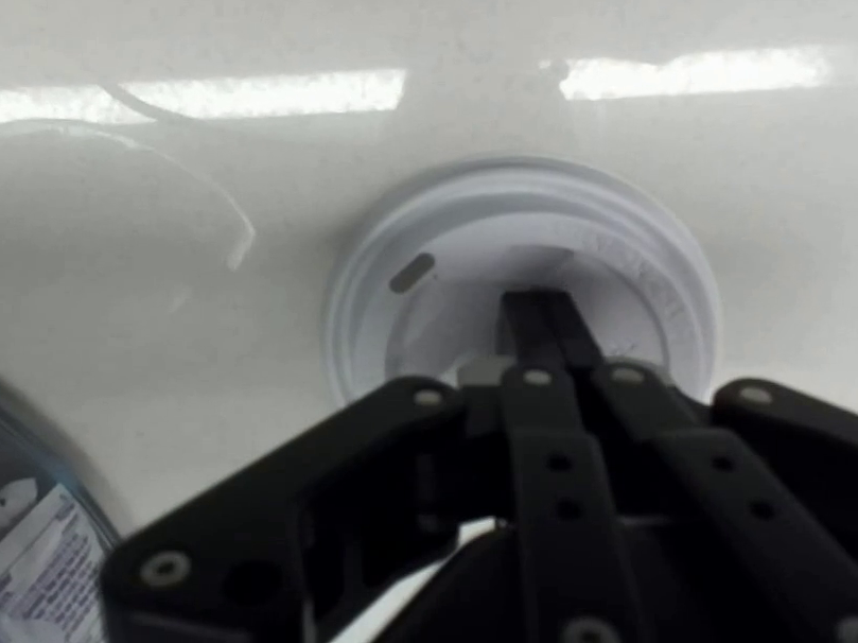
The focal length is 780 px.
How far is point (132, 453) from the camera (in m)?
0.194
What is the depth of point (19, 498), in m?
0.172
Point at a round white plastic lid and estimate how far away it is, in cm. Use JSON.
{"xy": [517, 222], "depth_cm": 16.3}
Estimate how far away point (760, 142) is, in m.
0.164
